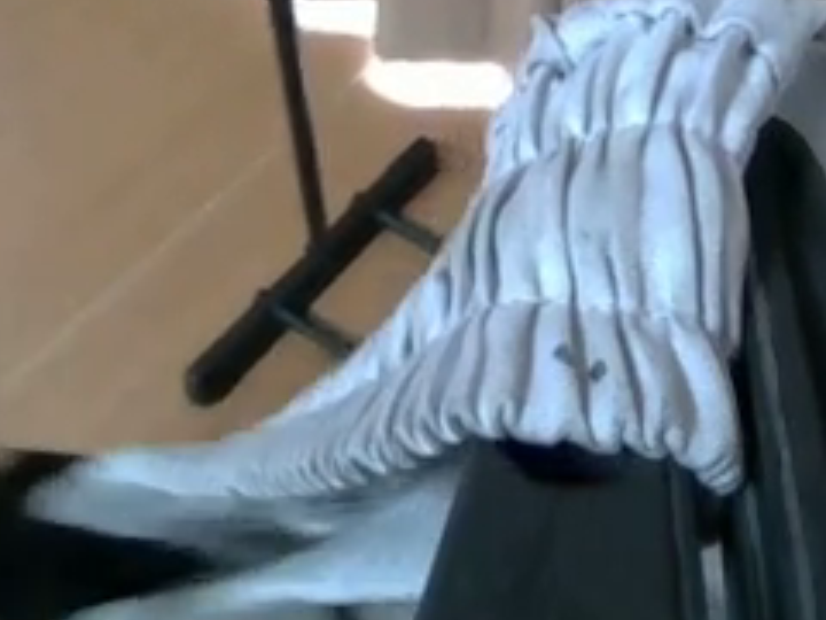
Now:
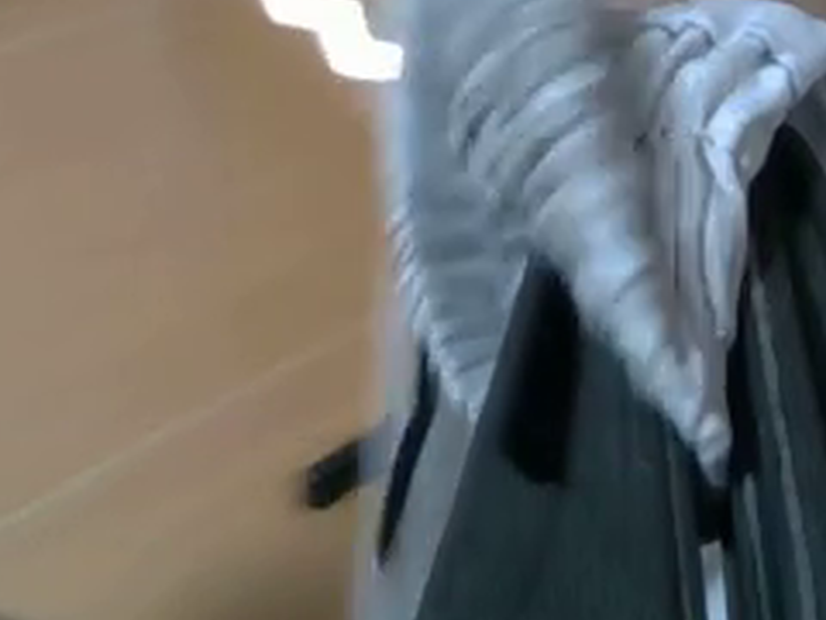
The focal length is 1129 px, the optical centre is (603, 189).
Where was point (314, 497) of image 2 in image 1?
[203, 396]
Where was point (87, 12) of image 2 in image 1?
out of view
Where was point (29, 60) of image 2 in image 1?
out of view
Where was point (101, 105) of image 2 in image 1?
out of view
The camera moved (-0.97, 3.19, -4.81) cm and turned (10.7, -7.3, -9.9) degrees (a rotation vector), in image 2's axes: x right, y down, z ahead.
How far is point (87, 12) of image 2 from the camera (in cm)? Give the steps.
Same point in image 1: out of view, so can't triangulate
Depth by eye ≈ 187.8 cm
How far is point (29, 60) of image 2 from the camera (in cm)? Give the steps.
Same point in image 1: out of view, so can't triangulate
Depth by eye ≈ 177.2 cm
